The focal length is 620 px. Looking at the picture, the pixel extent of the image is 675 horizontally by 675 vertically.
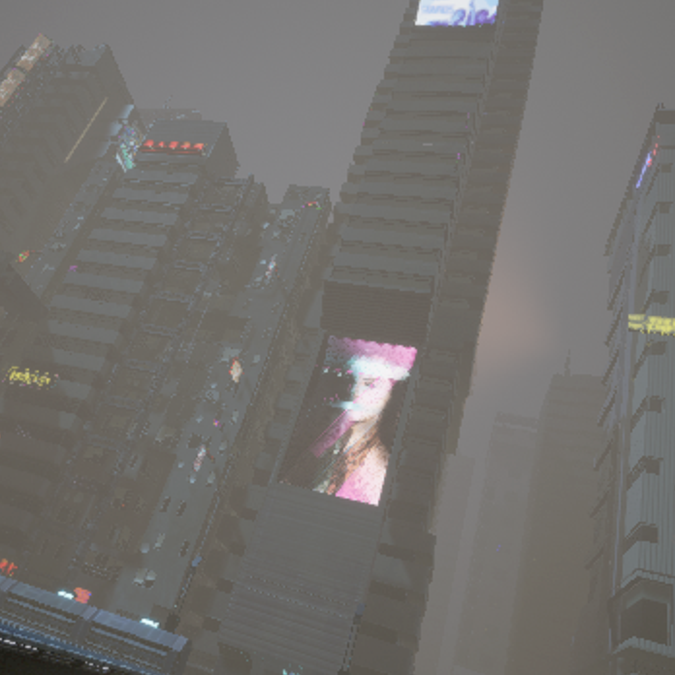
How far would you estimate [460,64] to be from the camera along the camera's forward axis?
69.7m

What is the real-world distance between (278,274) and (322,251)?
21.3ft

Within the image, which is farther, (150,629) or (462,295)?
(462,295)

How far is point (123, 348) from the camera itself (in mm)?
56435

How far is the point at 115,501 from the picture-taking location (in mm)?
51802

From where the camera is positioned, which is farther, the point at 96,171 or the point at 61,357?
the point at 96,171

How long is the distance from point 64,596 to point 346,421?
40662 mm

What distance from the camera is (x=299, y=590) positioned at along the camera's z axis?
43.2m

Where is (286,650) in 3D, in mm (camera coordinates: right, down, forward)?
(-3670, 21543, 40910)

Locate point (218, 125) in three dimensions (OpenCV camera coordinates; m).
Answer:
(-14.07, -24.09, 72.01)

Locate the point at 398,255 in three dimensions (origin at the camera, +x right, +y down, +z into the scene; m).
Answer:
(4.99, -7.08, 56.14)

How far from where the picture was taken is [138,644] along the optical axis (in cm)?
3202

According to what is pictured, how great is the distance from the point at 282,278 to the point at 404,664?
36115 mm

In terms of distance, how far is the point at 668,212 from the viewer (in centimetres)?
7047

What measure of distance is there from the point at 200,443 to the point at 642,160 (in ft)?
221

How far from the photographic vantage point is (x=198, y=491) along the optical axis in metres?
49.8

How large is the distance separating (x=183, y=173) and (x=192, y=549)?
40.9 m

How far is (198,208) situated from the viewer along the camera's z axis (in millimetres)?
66263

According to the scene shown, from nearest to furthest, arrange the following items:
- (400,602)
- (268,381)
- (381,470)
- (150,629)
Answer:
(150,629), (400,602), (268,381), (381,470)

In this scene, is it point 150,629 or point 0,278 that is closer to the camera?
point 150,629

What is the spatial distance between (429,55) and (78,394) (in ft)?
169

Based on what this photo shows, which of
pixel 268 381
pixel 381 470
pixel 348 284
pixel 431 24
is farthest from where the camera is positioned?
pixel 431 24

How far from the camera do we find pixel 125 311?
57888 mm
